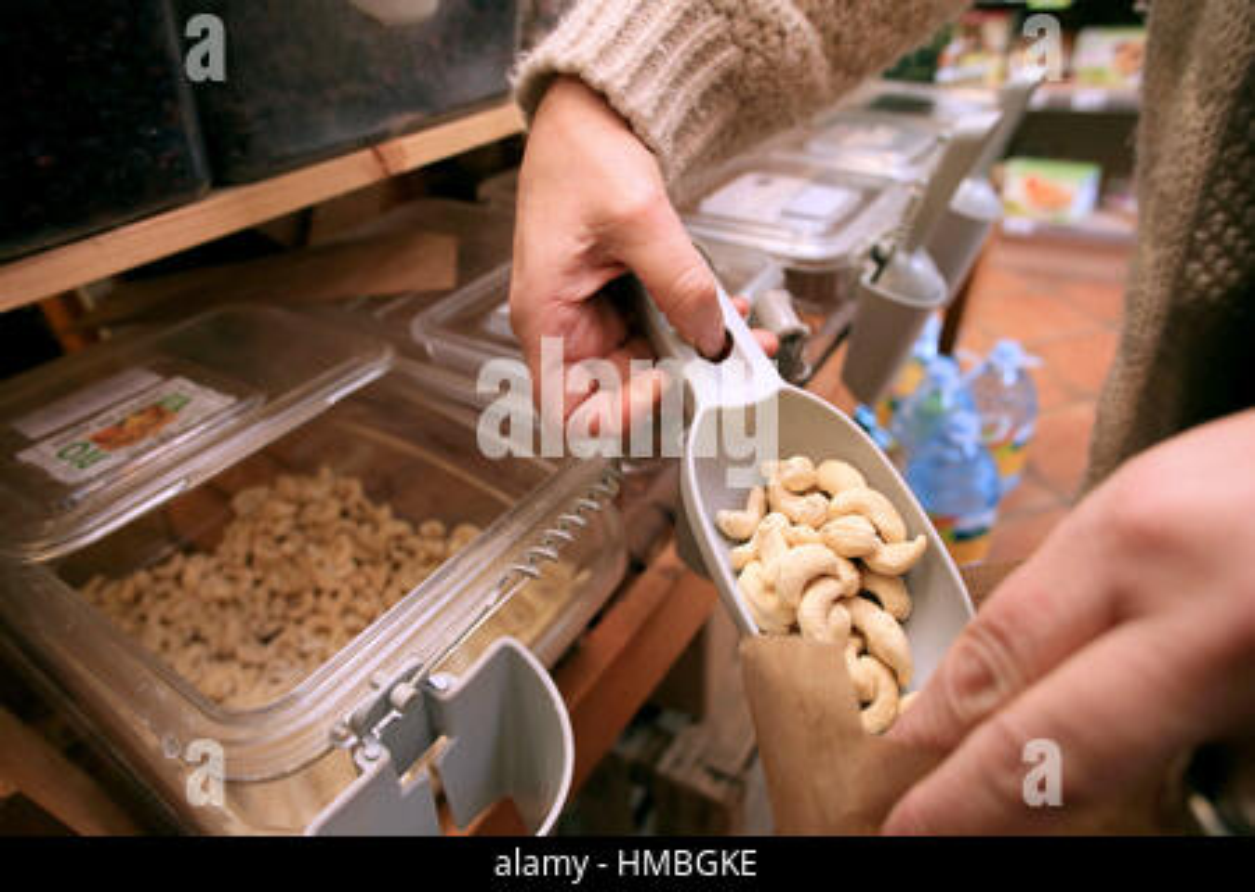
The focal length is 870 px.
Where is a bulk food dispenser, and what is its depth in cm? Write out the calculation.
Pixel: (799, 227)
Edges: (698, 177), (865, 260)
Size in pixels = √((865 − 698)² + (260 − 177)²) = 186 px
Actual size ≈ 16.8 cm
Depth = focal length × actual size ÷ size in pixels = 870 × 16.8 ÷ 186 = 78.6 cm
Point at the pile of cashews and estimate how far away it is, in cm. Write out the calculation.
Pixel: (829, 572)
Edges: (771, 464), (904, 709)
Size in pixels = √((904 − 771)² + (709 − 464)²) = 279 px
Actual size ≈ 12.4 cm
Depth = focal length × actual size ÷ size in pixels = 870 × 12.4 ÷ 279 = 38.7 cm
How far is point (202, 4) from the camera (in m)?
0.404
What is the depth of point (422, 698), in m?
0.357
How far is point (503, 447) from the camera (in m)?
0.562
